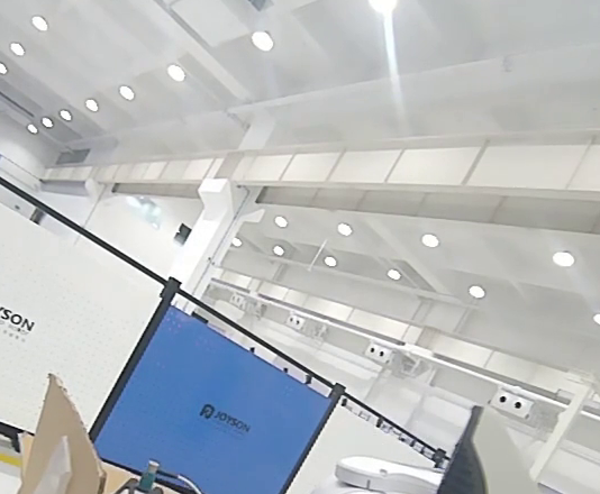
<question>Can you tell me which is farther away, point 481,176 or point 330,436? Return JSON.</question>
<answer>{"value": "point 481,176"}</answer>
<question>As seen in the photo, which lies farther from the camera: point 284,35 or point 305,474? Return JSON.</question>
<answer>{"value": "point 284,35"}</answer>
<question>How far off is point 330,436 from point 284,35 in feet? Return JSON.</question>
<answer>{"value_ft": 20}</answer>
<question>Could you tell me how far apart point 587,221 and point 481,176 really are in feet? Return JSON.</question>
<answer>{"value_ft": 5}</answer>
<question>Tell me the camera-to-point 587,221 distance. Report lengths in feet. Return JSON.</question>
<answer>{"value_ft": 25}</answer>
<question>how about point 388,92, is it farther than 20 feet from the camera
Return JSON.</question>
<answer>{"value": true}</answer>
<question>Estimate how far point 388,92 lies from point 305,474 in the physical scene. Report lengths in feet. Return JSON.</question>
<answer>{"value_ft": 19}</answer>
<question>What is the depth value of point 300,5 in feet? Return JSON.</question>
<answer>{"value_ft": 25}</answer>
